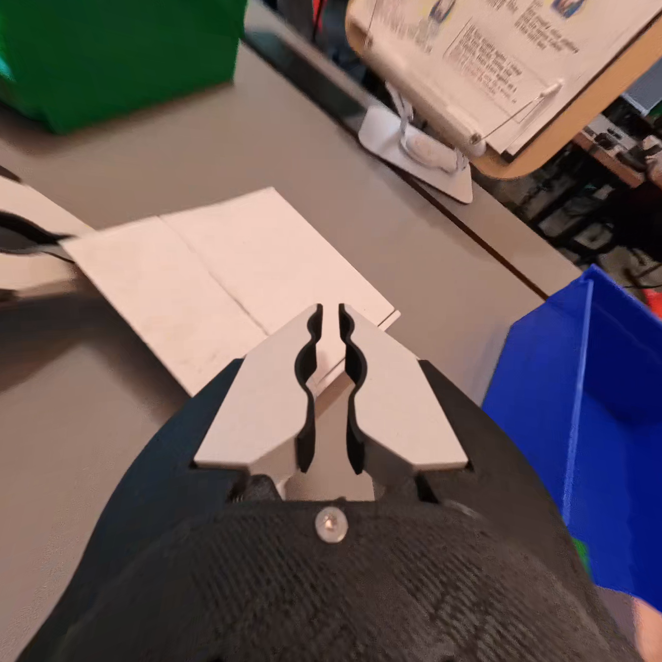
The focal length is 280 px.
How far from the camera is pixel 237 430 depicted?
7.0 cm

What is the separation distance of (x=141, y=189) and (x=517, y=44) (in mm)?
433

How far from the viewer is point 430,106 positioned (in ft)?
1.145

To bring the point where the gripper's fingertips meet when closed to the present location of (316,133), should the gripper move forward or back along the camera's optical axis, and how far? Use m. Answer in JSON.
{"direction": "forward", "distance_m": 0.259}

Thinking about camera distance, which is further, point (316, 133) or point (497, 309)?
point (316, 133)

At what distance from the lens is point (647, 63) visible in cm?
27.8

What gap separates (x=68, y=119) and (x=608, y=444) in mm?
646

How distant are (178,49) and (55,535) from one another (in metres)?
0.431

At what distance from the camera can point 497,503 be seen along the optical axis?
0.185 feet

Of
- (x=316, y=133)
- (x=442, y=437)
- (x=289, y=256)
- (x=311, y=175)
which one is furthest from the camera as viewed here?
(x=316, y=133)

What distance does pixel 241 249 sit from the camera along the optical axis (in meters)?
0.196

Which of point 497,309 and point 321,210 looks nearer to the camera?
point 321,210

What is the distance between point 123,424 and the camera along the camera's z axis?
0.564 feet

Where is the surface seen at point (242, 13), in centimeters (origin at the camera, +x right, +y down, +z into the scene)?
(-10.8, -38.6, 33.7)

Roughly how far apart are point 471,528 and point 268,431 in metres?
0.047

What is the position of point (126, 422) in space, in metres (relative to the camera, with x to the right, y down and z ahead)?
(-0.127, 0.057, 0.173)

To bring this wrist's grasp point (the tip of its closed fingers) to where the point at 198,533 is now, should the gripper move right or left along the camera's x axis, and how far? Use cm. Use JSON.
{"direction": "left", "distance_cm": 2.3}

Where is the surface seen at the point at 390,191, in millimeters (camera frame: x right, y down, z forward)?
(89, -207, 412)

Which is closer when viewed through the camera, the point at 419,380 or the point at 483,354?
the point at 419,380

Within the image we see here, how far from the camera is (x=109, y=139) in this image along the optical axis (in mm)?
271

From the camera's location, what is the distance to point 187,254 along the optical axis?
17.6 cm

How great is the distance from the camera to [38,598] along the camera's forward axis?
131 mm

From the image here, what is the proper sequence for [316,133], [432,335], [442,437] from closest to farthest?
[442,437], [432,335], [316,133]

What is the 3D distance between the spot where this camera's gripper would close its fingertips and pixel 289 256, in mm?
78

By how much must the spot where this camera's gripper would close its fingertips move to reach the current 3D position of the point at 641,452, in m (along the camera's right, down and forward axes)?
(0.353, 0.153, 0.163)

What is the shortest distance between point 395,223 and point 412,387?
0.342 m

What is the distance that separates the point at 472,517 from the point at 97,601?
0.064m
